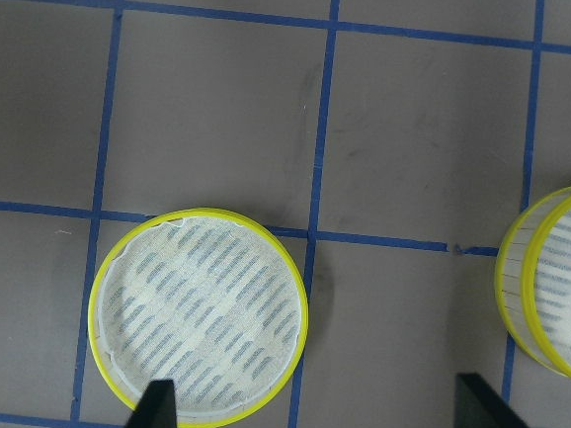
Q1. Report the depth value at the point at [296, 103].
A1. 517 millimetres

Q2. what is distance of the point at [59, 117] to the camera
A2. 511 millimetres

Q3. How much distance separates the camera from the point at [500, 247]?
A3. 522 millimetres

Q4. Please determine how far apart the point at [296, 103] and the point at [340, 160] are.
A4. 81 millimetres

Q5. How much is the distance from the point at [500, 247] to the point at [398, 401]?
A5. 210 millimetres

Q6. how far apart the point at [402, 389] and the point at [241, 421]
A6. 185 millimetres

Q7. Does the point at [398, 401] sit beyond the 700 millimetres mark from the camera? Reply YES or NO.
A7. NO

